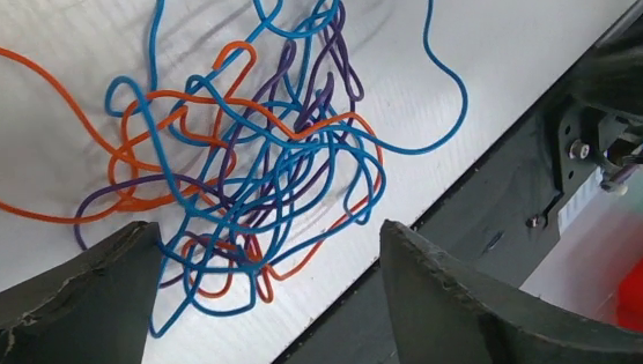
Q1. How far away does the spot at pixel x=78, y=141 sit from the point where this was shot? I need it in m. Format: JSON
A1. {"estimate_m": 0.144}

Q2. Which one is more distant from the lens: the spot at pixel x=470, y=158 or the spot at pixel x=183, y=207? Format: JSON
A2. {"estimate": "spot at pixel x=470, y=158"}

Q3. Where along the depth axis is the spot at pixel x=74, y=130, counting from the camera? I need it in m. Format: JSON
A3. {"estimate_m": 0.142}

Q4. When you look at this picture and think about how far things are from the camera, which would you say is nearer, the spot at pixel x=466, y=46 or the spot at pixel x=154, y=192? Format: JSON
A4. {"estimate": "spot at pixel x=154, y=192"}

Q5. Judge whether the spot at pixel x=319, y=244 lies more than 0.5m away from the camera. Format: JSON
A5. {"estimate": false}

